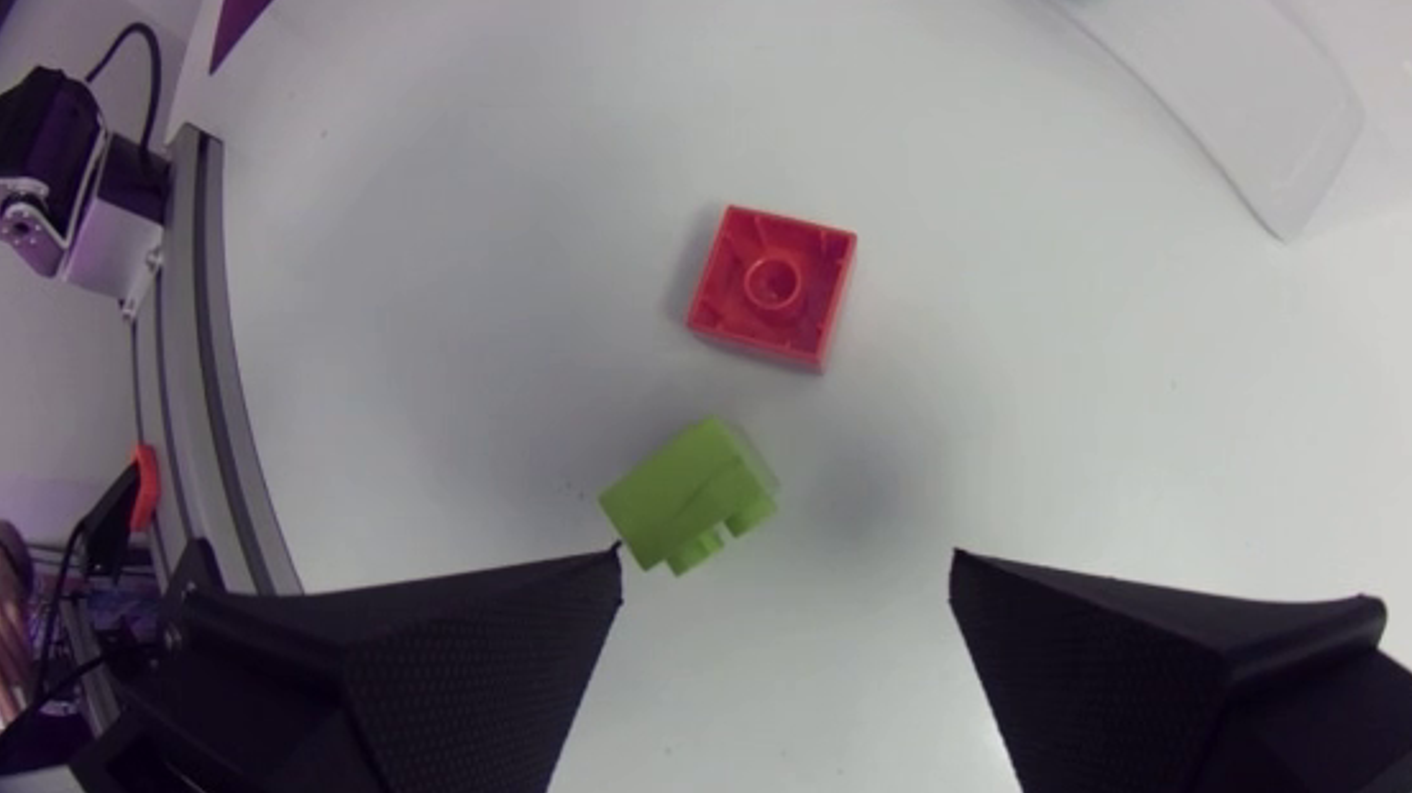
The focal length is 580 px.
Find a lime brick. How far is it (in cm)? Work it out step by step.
Location: (694, 492)
Opposite edges: (658, 449), (722, 545)
Size in pixels = √((722 - 658)² + (545 - 449)²) = 115 px
Physical size ≈ 2.5 cm
Distance from the camera = focal length · physical size / size in pixels = 580 · 2.5 / 115 = 12.6 cm
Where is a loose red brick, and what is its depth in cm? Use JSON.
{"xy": [773, 282], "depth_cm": 13.9}
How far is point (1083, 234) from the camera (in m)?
0.146
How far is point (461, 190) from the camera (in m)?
0.167
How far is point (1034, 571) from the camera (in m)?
0.083
